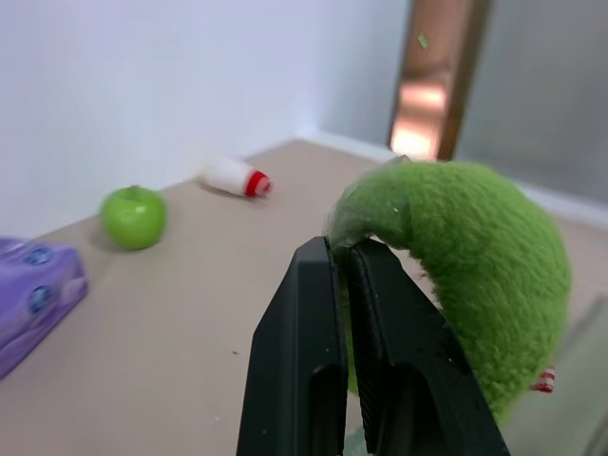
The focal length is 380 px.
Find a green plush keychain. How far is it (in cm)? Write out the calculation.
Pixel: (465, 266)
Opposite edges: (374, 169), (555, 351)
Size in the image = sqrt((555 - 374)^2 + (351 - 169)^2) = 257 px
Real size ≈ 5.3 cm
Depth = focal length * real size / size in the image = 380 * 5.3 / 257 = 7.8 cm
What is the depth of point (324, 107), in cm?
92.0
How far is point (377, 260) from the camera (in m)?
0.08
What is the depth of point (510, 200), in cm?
7.6
